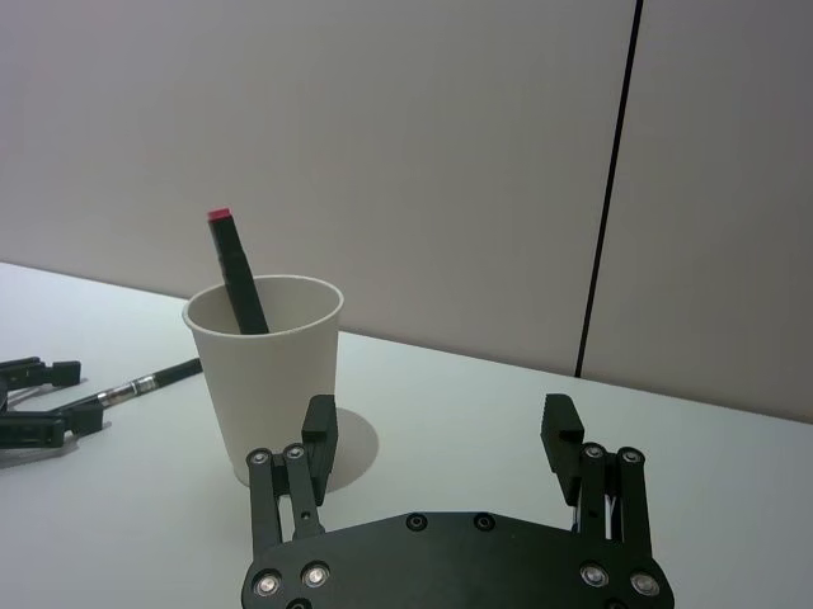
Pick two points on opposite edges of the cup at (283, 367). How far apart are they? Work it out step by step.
True size ≈ 7.1 cm
Endpoints: (210, 392), (335, 351)
Size in pixels = √((335 − 210)² + (392 − 351)²) = 132 px
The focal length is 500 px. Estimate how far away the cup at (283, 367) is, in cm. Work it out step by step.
Distance = focal length × true size / size in pixels = 500 × 7.1 / 132 = 26.9 cm
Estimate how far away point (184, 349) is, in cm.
46.3
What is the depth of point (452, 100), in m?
0.385
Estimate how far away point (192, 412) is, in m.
0.373
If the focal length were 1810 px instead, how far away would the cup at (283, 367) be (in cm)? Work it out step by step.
Distance = focal length × true size / size in pixels = 1810 × 7.1 / 132 = 97.4 cm
